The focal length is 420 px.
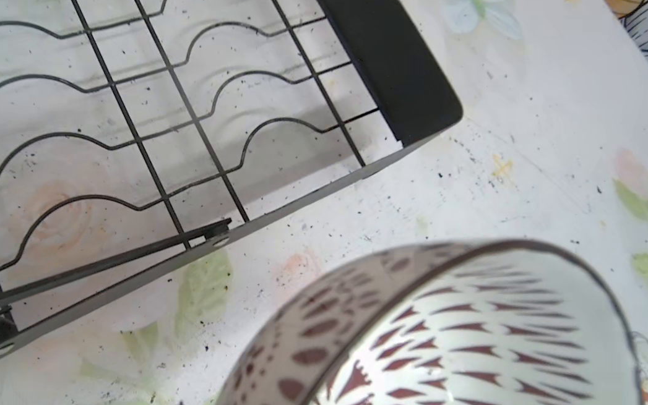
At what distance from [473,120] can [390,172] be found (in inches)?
3.90

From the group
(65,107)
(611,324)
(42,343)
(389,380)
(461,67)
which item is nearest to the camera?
(611,324)

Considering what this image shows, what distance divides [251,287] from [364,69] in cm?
15.6

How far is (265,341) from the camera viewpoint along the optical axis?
3.24 inches

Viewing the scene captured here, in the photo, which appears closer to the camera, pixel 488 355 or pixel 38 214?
pixel 488 355

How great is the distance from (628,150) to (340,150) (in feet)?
0.956

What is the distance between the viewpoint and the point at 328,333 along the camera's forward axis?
0.236ft

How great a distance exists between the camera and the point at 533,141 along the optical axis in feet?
1.320

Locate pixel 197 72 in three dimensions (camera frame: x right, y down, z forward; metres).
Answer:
(-0.081, -0.079, 0.255)

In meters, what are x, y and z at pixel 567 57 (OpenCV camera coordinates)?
(0.214, -0.127, 0.460)

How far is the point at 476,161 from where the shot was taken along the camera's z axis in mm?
364

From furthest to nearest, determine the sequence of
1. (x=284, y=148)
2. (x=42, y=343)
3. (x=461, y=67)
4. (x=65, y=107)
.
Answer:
(x=461, y=67), (x=284, y=148), (x=65, y=107), (x=42, y=343)

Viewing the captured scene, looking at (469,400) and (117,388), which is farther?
(117,388)

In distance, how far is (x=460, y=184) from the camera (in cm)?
34.9

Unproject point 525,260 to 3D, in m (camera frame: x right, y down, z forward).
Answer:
(0.040, 0.011, 0.102)

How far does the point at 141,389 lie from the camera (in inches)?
7.93

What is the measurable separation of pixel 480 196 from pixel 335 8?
0.559ft

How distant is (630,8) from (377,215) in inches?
17.84

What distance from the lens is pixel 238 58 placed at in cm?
27.5

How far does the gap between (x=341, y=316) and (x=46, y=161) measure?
0.652 ft

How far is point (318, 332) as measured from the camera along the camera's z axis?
0.242 ft

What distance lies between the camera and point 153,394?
8.02 inches

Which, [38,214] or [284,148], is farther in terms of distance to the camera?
[284,148]
